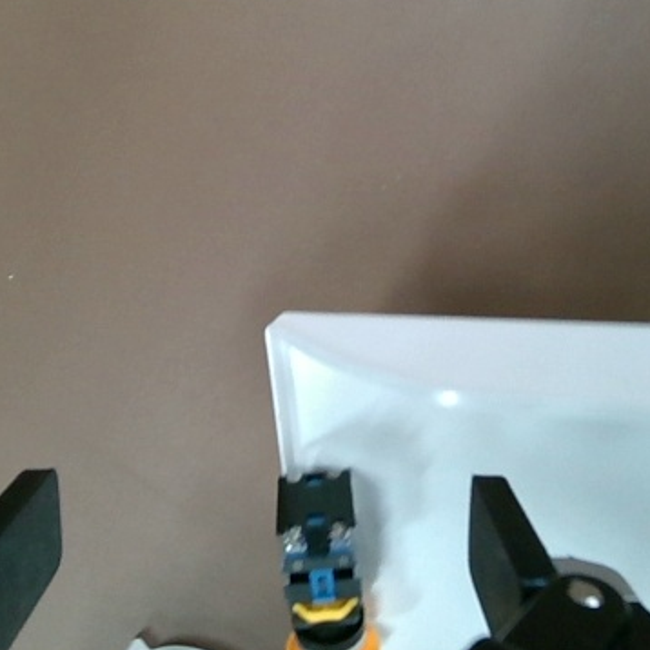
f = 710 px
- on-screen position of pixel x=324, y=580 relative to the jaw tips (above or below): below
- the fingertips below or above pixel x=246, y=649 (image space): above
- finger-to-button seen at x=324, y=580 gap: 12.2 cm
